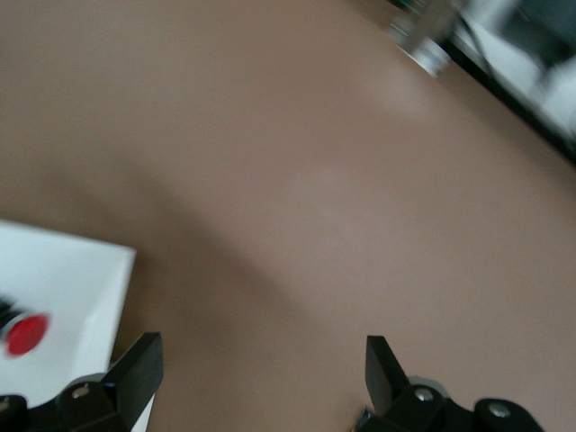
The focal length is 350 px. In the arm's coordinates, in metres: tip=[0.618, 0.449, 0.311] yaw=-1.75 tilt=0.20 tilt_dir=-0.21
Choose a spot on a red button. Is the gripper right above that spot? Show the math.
Red button: pixel (24, 333)
Going straight down, the gripper lands at: (279, 279)
Gap right in the image ≈ -0.313 m
Gap up in the image ≈ -0.058 m
Image right, in the arm's axes = (cos(yaw), sin(yaw)) = (cos(-1.75), sin(-1.75)) = (-0.178, -0.984)
Image up, in the arm's axes = (-sin(yaw), cos(yaw)) = (0.984, -0.178)
Move = gap right · image right + gap up · image up = -0.313 · (-0.178, -0.984) + (-0.058) · (0.984, -0.178) = (-0.001, 0.318) m
Goal = tip + move = (0.618, 0.449) + (-0.001, 0.318) = (0.617, 0.767) m
Length of the move = √((-0.001)² + 0.318²) = 0.318 m
Lined up (within 0.02 m)? 0.318 ≥ 0.02, so no
